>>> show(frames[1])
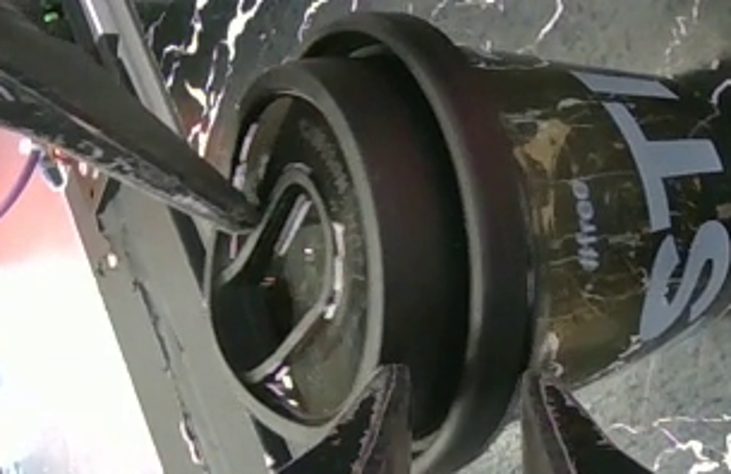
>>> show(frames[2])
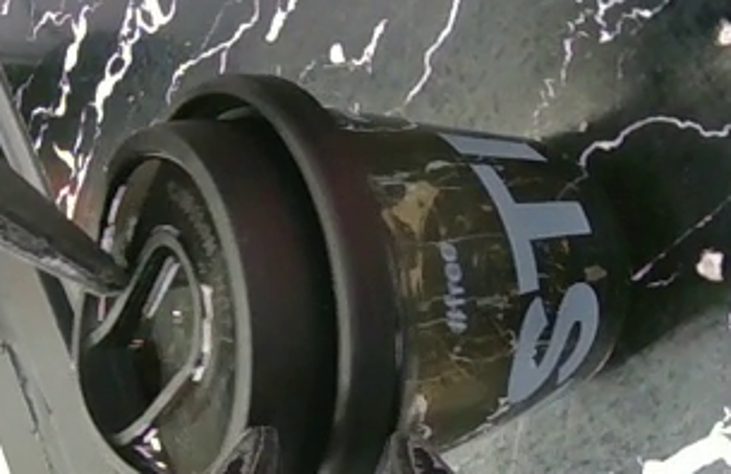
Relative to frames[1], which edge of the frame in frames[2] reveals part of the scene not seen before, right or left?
right

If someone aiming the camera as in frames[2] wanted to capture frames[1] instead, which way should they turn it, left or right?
left

